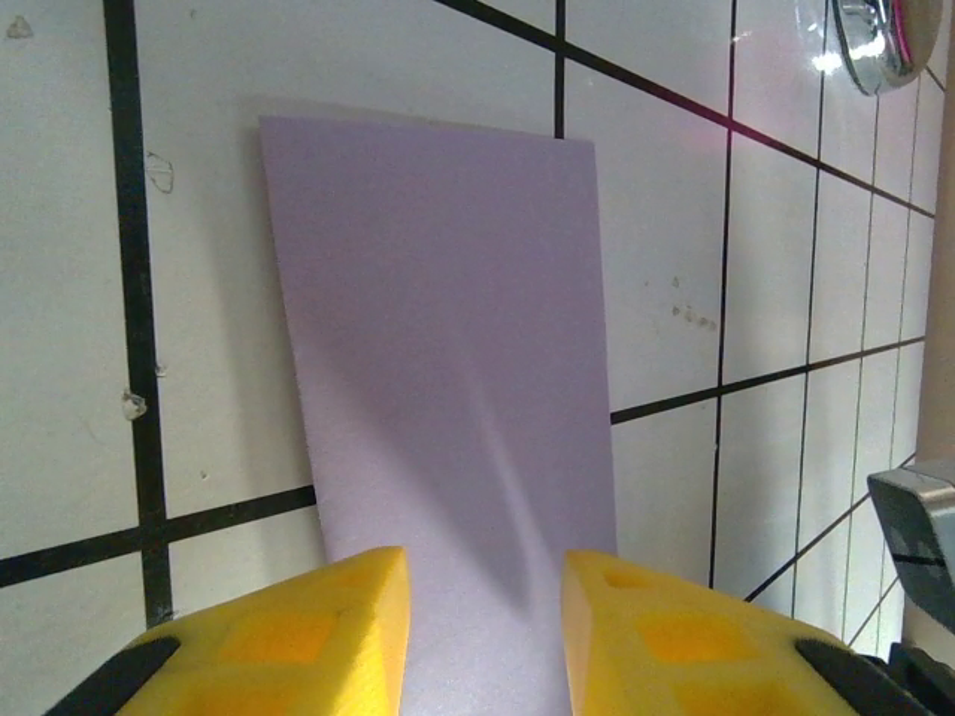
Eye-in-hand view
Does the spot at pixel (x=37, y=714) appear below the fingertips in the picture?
yes
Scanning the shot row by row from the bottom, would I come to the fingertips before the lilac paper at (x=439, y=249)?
yes
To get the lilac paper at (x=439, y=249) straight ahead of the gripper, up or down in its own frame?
up
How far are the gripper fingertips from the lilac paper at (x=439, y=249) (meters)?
roughly 0.068 m
